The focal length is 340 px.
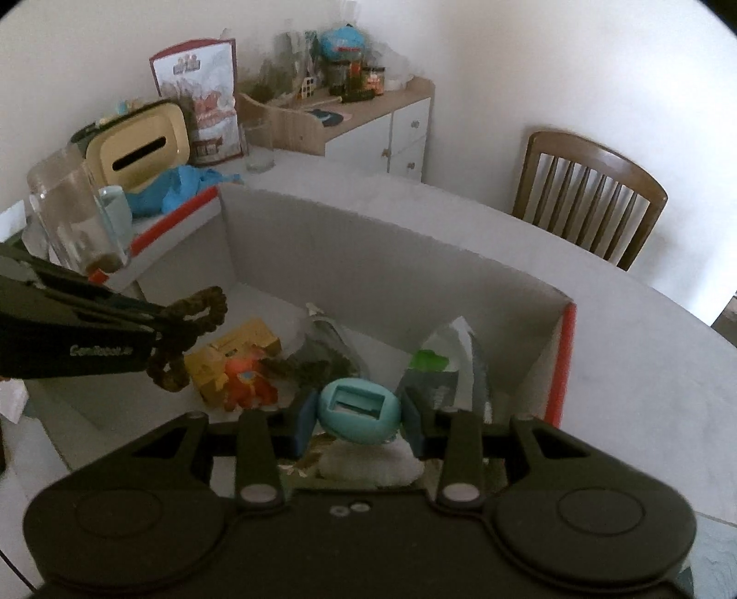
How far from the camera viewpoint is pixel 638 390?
247mm

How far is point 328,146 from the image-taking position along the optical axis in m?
0.560

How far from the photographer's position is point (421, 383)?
0.217m

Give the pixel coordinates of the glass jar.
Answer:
[74,217]

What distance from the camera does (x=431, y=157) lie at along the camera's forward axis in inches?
41.48

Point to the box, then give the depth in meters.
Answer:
(369, 258), 0.232 meters

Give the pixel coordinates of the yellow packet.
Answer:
(209,366)

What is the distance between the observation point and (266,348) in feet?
0.772

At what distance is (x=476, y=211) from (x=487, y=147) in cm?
68.8

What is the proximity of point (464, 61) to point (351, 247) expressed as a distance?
942 millimetres

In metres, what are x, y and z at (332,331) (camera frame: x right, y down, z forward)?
(-0.023, 0.013, 0.268)

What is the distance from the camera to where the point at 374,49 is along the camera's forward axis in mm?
814

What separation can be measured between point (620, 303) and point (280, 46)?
0.869m

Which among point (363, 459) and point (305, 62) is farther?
point (305, 62)

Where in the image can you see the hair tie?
[191,337]

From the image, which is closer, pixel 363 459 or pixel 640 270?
pixel 363 459

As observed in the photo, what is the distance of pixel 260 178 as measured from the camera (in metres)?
0.480

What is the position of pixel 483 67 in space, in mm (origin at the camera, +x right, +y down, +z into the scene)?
(358, -721, 764)

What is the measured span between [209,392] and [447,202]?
37.2 centimetres

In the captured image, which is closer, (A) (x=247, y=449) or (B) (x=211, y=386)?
(A) (x=247, y=449)

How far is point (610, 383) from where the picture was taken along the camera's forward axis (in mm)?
254
